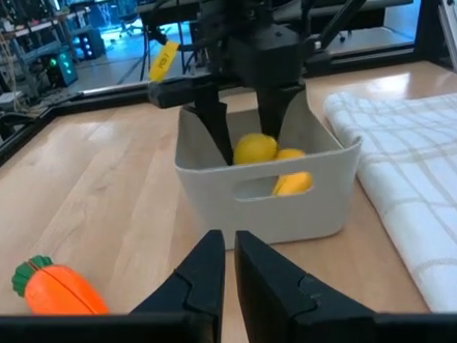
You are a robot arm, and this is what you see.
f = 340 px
Is the tupperware @ (213,197) less than 10 centimeters from the gripper's fingertips? Yes or no?
No
How far apart are the jaw tips and the curved yellow banana @ (293,183)? Roughly is fine. Reply in plain English.
Roughly 14 centimeters.
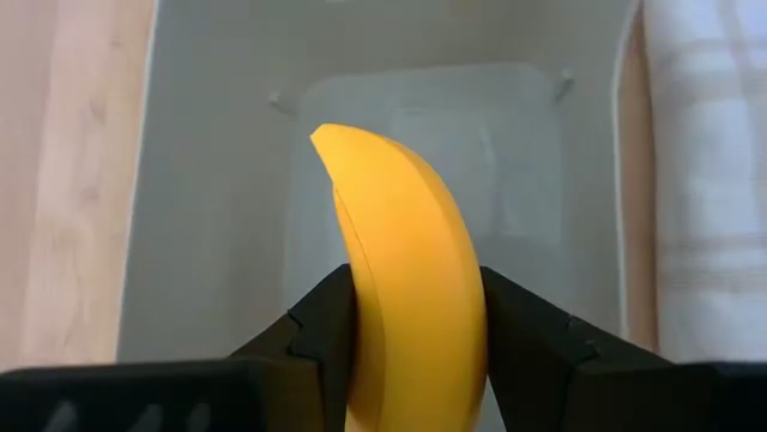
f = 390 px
Is the curved yellow banana @ (402,251) less than 1 centimeter from the gripper's fingertips? Yes or no?
No
How far apart are the jaw tips and the translucent grey tupperware @ (216,180)? Roughly is fine. Reply in plain English.
Roughly 8 centimeters.
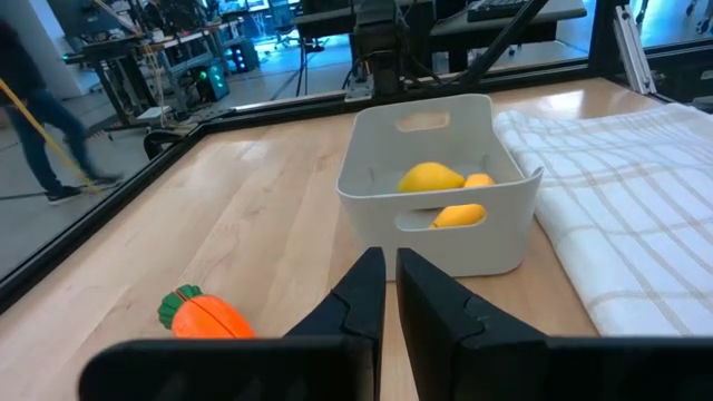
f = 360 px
Is the carrot @ (205,315) less than 8 centimeters from the gripper's fingertips? Yes or no?
No
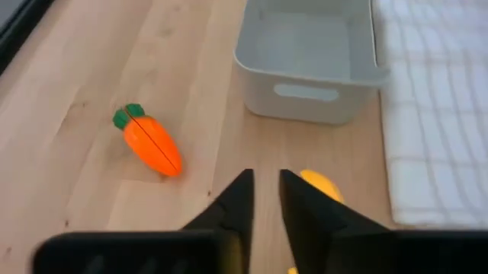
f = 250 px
Is the orange carrot less than 40 centimeters from the gripper's fingertips? Yes or no?
Yes
